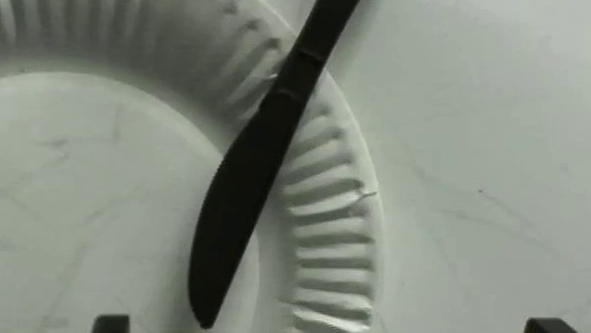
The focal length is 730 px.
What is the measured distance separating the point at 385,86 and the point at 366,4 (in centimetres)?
2.9

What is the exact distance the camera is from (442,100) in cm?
27.2

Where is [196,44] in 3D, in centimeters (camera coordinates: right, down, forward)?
(-3.3, -4.0, 24.1)

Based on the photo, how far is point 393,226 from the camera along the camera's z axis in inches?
10.83

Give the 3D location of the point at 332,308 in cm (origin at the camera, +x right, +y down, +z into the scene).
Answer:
(1.3, 5.0, 25.7)

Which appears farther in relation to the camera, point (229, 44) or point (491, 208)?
point (491, 208)

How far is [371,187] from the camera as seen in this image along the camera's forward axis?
0.252m

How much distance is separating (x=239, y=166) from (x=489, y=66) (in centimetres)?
9.7

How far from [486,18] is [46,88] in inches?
6.05

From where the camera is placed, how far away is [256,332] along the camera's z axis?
26.7cm

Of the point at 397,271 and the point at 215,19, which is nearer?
the point at 215,19

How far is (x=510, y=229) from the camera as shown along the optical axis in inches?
11.23

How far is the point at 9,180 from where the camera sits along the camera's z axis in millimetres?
242

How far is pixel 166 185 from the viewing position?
254mm

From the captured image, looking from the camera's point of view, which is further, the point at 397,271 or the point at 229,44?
the point at 397,271

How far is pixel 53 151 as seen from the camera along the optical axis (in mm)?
244
